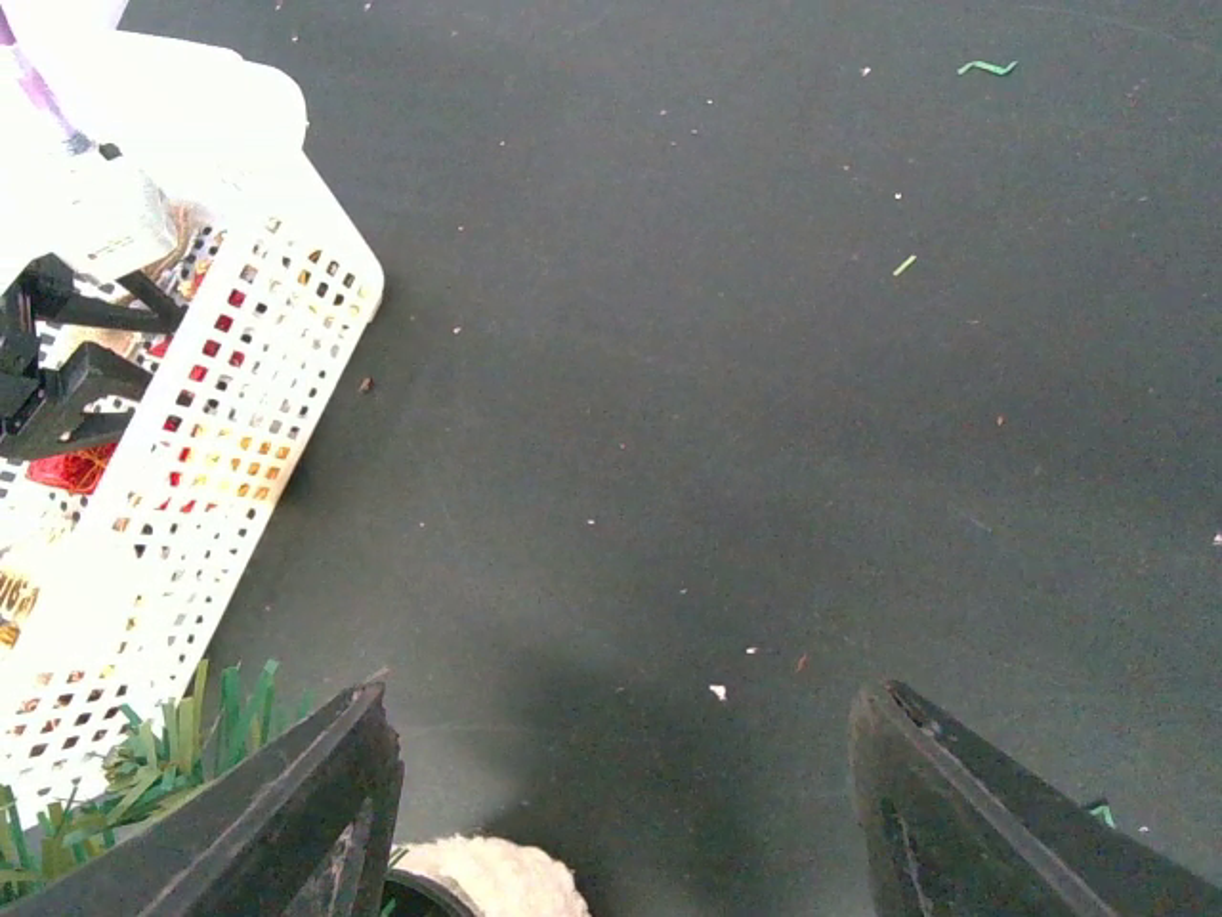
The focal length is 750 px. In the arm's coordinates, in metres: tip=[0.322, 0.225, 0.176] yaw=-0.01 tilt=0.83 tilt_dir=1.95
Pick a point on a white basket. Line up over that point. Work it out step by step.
White basket: at (134, 564)
Going straight down, the gripper lands at: (821, 704)
Offset right in the picture: about -0.239 m
Offset up in the picture: about 0.049 m
Picture right, in the arm's axes = (cos(yaw), sin(yaw)) = (cos(-0.01), sin(-0.01)) = (1.000, -0.010)
Picture up, in the arm's axes = (-sin(yaw), cos(yaw)) = (0.010, 1.000)
Move = offset right * picture right + offset up * picture up = -0.239 * (1.000, -0.010) + 0.049 * (0.010, 1.000) = (-0.239, 0.051) m
Goal = tip + move = (0.322, 0.225) + (-0.239, 0.051) = (0.083, 0.276) m
Distance to move = sqrt((-0.239)^2 + 0.051^2) = 0.244 m
Lined up to begin with (within 0.02 m)? 0.244 >= 0.02, so no
